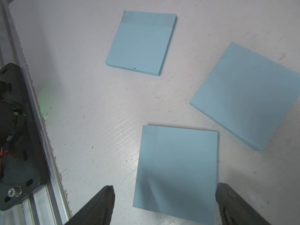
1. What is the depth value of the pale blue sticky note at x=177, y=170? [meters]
0.123
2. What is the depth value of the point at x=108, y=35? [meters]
0.193
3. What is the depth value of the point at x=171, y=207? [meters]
0.115
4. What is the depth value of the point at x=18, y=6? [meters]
0.274
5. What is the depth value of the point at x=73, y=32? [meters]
0.214
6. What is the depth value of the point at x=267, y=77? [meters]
0.121
